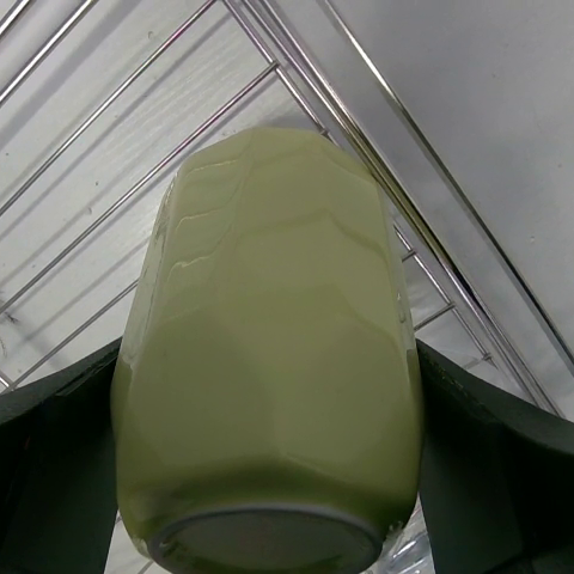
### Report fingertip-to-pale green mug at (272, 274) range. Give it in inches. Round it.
2

